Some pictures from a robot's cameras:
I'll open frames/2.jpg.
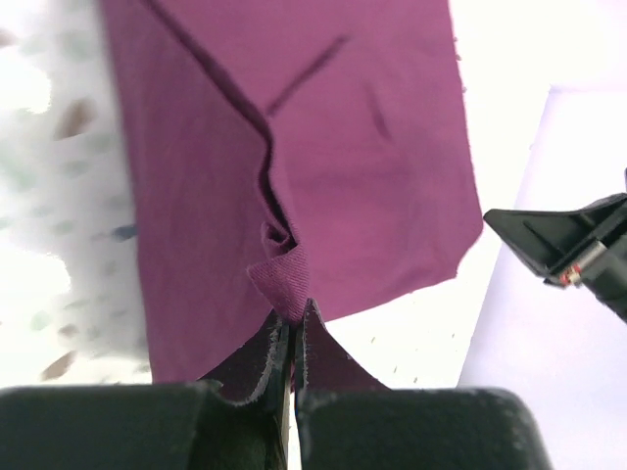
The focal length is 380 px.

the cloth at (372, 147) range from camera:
418 millimetres
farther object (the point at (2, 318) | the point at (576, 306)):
the point at (576, 306)
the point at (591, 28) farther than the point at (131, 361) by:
239 millimetres
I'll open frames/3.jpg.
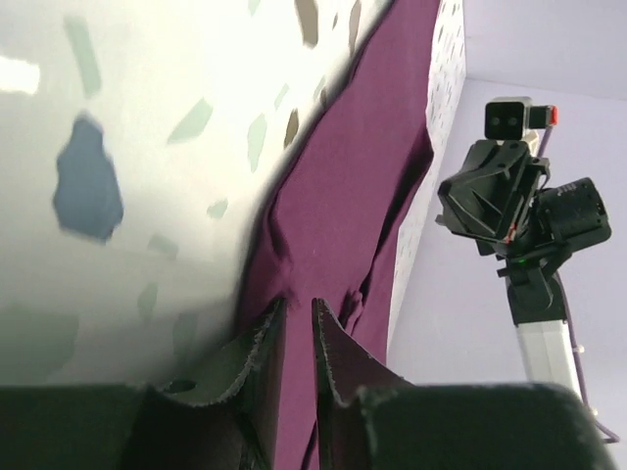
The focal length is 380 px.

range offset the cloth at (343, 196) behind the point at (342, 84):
35 millimetres
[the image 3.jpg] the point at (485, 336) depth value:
842 millimetres
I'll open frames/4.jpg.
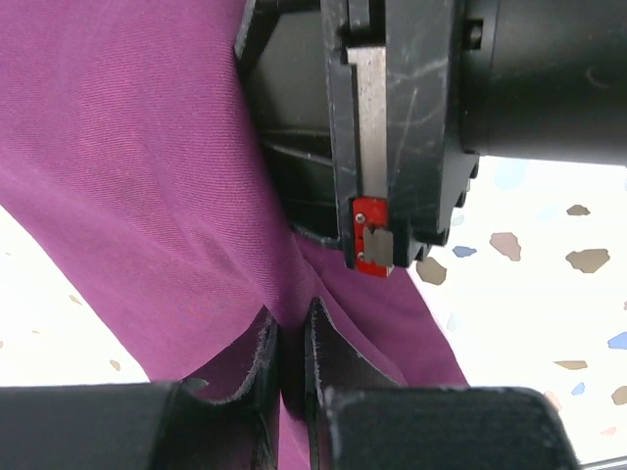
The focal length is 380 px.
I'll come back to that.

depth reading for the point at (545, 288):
203 millimetres
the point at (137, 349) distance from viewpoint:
254 millimetres
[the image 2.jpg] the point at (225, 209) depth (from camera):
232 millimetres
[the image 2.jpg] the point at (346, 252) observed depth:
423 millimetres
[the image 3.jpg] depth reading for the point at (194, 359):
109 millimetres
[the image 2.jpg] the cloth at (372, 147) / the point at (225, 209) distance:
234 millimetres
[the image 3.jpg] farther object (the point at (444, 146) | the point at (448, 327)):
the point at (448, 327)
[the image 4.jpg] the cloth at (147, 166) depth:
139 millimetres
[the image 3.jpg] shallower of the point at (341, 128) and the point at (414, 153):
the point at (341, 128)
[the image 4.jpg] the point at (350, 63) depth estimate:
69 millimetres
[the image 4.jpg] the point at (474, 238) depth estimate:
198 millimetres
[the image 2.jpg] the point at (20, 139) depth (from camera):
212 millimetres
